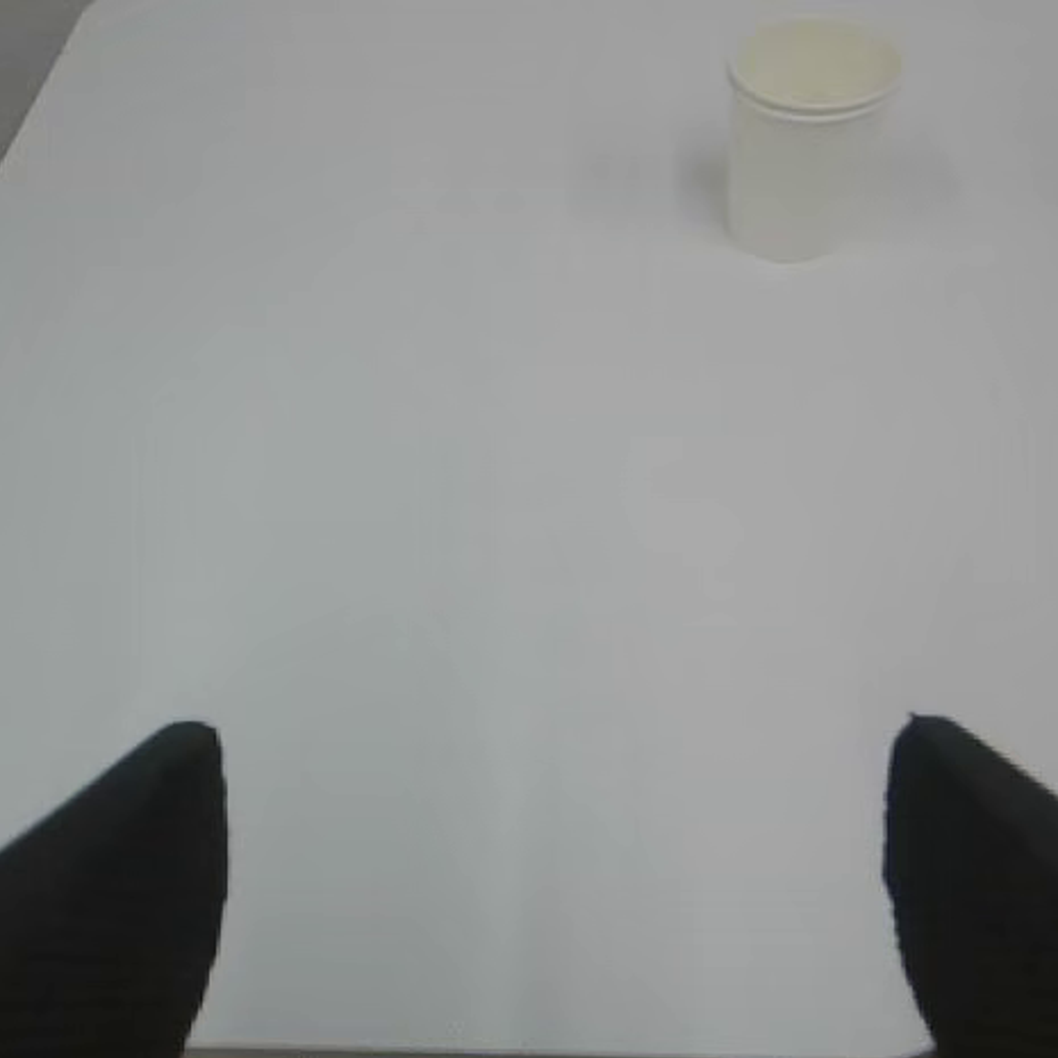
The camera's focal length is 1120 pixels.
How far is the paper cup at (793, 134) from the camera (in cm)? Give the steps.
Physical span: about 6.1 cm
Edges: (731, 112), (863, 160)
Span in the image = sqrt((863 - 731)^2 + (160 - 112)^2) = 140 px
Distance from the camera = focal length * physical span / span in the image = 1120 * 6.1 / 140 = 48.8 cm
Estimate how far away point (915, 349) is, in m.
0.50
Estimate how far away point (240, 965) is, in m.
0.34
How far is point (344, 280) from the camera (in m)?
0.54
